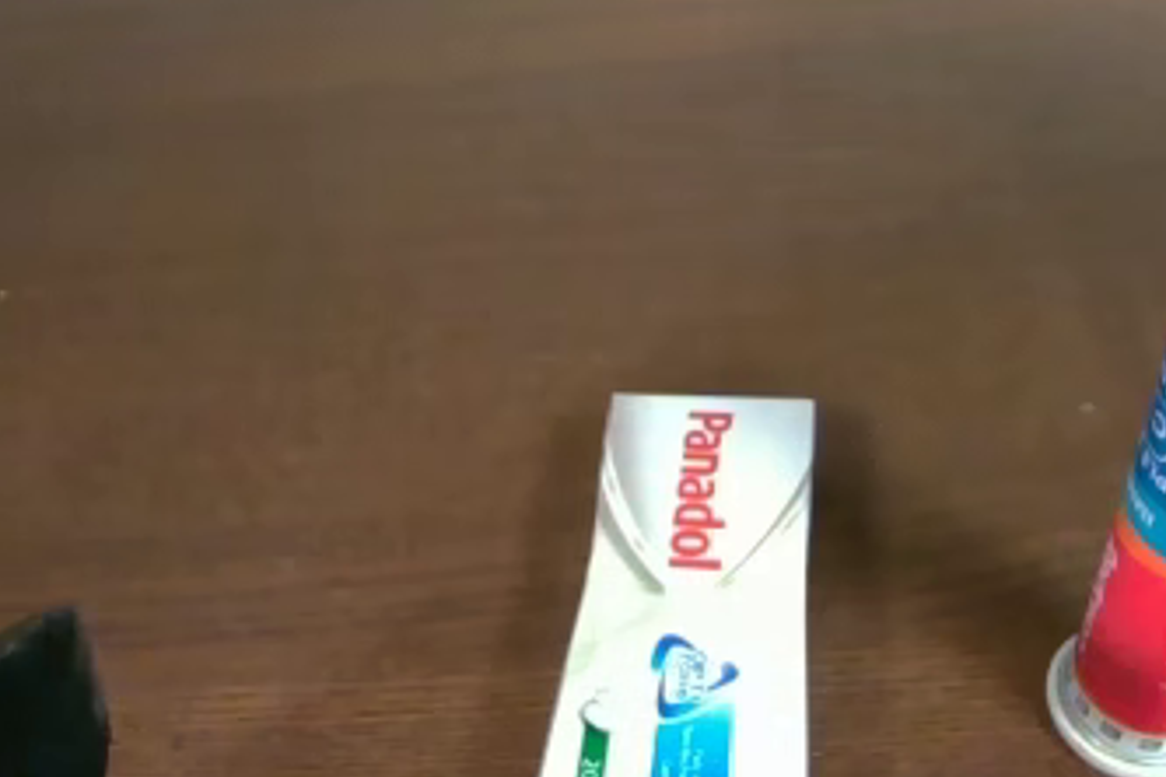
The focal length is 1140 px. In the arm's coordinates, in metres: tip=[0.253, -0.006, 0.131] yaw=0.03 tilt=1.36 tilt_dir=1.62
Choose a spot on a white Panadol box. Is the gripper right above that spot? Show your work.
White Panadol box: at (688, 649)
Going straight down, the gripper lands: below the image
Gap right in the image ≈ -0.004 m
Gap up in the image ≈ 0.077 m
Image right, in the arm's axes = (cos(yaw), sin(yaw)) = (cos(0.03), sin(0.03)) = (1.000, 0.030)
Image up, in the arm's axes = (-sin(yaw), cos(yaw)) = (-0.030, 1.000)
Move = gap right × image right + gap up × image up = -0.004 × (1.000, 0.030) + 0.077 × (-0.030, 1.000) = (-0.006, 0.077) m
Goal = tip + move = (0.253, -0.006) + (-0.006, 0.077) = (0.247, 0.071) m
Length of the move = √((-0.006)² + 0.077²) = 0.077 m
Lined up (within 0.02 m)? 0.077 ≥ 0.02, so no
